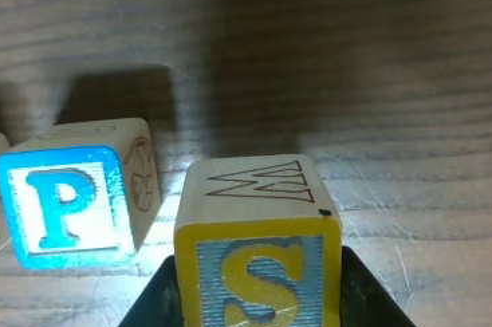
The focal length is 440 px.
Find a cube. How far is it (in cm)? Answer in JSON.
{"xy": [79, 174], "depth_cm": 9.9}
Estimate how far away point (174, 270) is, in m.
0.09
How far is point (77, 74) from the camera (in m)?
0.12
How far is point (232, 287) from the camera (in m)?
0.08
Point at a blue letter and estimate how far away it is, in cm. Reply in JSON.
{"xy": [46, 180], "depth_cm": 9.9}
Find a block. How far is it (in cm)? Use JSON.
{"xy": [258, 243], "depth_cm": 8.0}
